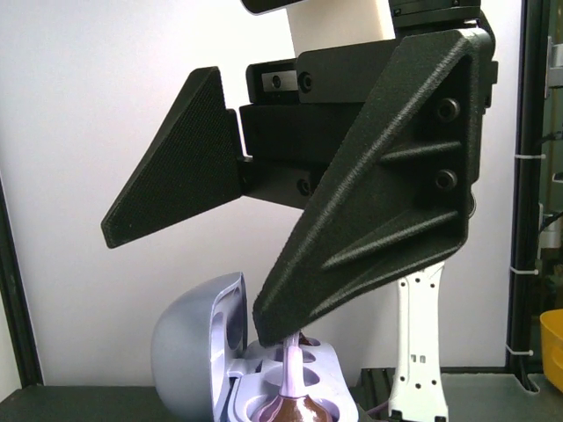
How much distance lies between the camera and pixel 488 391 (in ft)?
2.201

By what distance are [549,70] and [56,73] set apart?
2.847 feet

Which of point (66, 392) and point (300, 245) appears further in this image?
point (66, 392)

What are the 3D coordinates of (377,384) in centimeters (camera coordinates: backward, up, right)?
(-71.5, -32.9, 18.3)

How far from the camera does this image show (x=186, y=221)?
75.1 cm

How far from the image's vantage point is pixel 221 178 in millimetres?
182

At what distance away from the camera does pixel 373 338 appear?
2.488 feet

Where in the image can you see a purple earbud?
[292,374]

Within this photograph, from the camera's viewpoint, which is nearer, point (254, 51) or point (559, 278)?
point (254, 51)

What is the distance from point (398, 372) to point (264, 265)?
0.364 metres

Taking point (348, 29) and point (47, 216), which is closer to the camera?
point (348, 29)

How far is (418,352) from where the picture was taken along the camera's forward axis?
43.8 cm

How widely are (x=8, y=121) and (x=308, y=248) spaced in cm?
86.7

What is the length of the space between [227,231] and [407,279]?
15.19 inches

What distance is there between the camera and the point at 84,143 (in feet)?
2.452

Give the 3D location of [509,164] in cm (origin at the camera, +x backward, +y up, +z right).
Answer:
(-66.2, 8.1, 40.2)

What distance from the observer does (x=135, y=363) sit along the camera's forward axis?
0.824 metres

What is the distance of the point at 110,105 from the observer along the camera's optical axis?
0.728 meters
